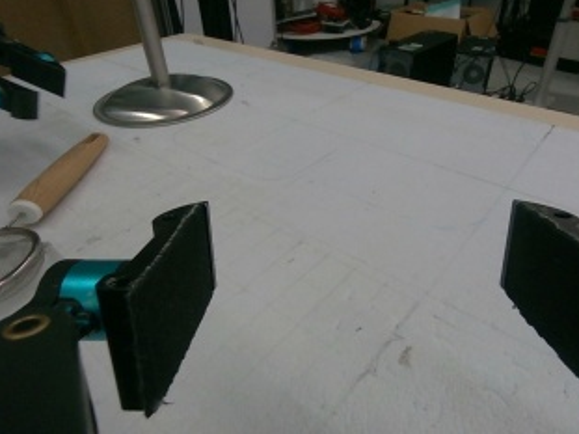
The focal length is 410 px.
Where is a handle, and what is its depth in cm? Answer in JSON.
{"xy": [38, 198], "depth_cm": 26.5}
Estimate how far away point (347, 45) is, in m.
3.037
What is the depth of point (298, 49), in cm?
299.5
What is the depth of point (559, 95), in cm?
221.2
